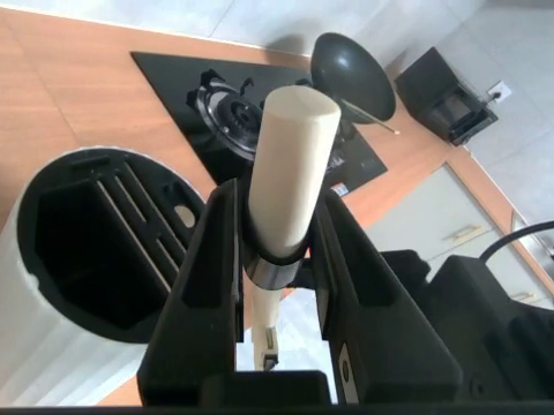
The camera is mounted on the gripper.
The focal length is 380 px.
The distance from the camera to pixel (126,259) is 21.7 centimetres.
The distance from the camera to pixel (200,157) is 63.9 centimetres.
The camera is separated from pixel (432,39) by 171.5 centimetres.
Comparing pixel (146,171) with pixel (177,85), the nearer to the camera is pixel (146,171).
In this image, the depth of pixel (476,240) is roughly 168.0 centimetres.
